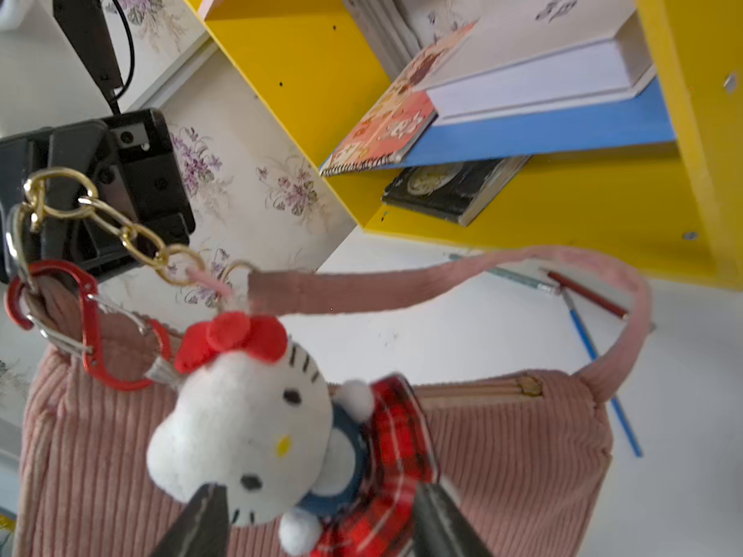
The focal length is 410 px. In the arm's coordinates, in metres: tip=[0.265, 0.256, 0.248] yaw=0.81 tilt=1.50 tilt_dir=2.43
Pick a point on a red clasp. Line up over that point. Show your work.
Red clasp: at (87, 348)
Where the gripper would land: below the picture
Offset right in the picture: about -0.053 m
Offset up in the picture: about 0.043 m
Picture right, in the arm's axes = (cos(yaw), sin(yaw)) = (cos(0.81), sin(0.81)) = (0.689, 0.724)
Picture up, in the arm's axes = (-sin(yaw), cos(yaw)) = (-0.724, 0.689)
Move = offset right * picture right + offset up * picture up = -0.053 * (0.689, 0.724) + 0.043 * (-0.724, 0.689) = (-0.068, -0.009) m
New position = tip + move = (0.265, 0.256) + (-0.068, -0.009) = (0.197, 0.247) m
Length of the move = sqrt((-0.068)^2 + (-0.009)^2) = 0.069 m
Lined up before moving (within 0.02 m)? 0.069 >= 0.02, so no
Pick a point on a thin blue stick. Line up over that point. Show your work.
Thin blue stick: at (584, 336)
Where the gripper would land: below the picture
Offset right in the picture: about 0.097 m
Offset up in the picture: about 0.213 m
Picture right, in the arm's axes = (cos(yaw), sin(yaw)) = (cos(0.81), sin(0.81)) = (0.689, 0.724)
Picture up, in the arm's axes = (-sin(yaw), cos(yaw)) = (-0.724, 0.689)
Move = offset right * picture right + offset up * picture up = 0.097 * (0.689, 0.724) + 0.213 * (-0.724, 0.689) = (-0.087, 0.217) m
New position = tip + move = (0.265, 0.256) + (-0.087, 0.217) = (0.178, 0.473) m
Length of the move = sqrt((-0.087)^2 + 0.217^2) = 0.234 m
Lined up before moving (within 0.02 m)? 0.234 >= 0.02, so no
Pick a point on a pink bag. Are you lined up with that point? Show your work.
Pink bag: at (83, 457)
Where the gripper would land: below the picture
Offset right in the picture: about -0.076 m
Offset up in the picture: about 0.029 m
Picture right, in the arm's axes = (cos(yaw), sin(yaw)) = (cos(0.81), sin(0.81)) = (0.689, 0.724)
Picture up, in the arm's axes = (-sin(yaw), cos(yaw)) = (-0.724, 0.689)
Move = offset right * picture right + offset up * picture up = -0.076 * (0.689, 0.724) + 0.029 * (-0.724, 0.689) = (-0.073, -0.035) m
New position = tip + move = (0.265, 0.256) + (-0.073, -0.035) = (0.192, 0.221) m
Length of the move = sqrt((-0.073)^2 + (-0.035)^2) = 0.081 m
Lined up (within 0.02 m)? 0.081 >= 0.02, so no
